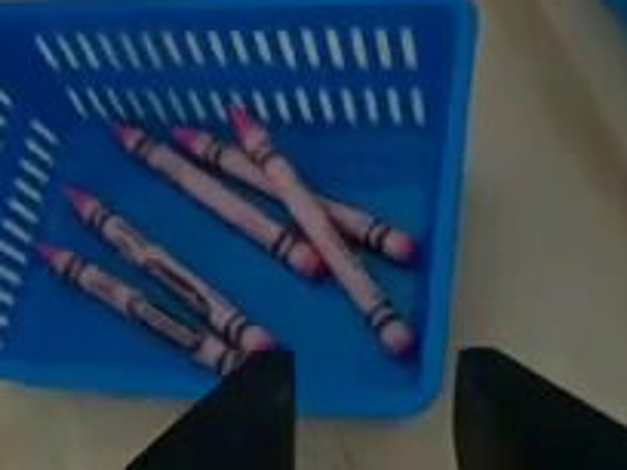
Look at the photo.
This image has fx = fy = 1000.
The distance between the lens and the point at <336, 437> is 27.7 centimetres.
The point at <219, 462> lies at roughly 7.6 centimetres from the camera.
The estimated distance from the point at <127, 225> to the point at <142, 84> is 4.4 centimetres.
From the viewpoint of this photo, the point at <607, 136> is 29.7 centimetres away.
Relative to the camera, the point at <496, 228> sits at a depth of 29.2 centimetres.
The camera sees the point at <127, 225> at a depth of 30.9 centimetres.
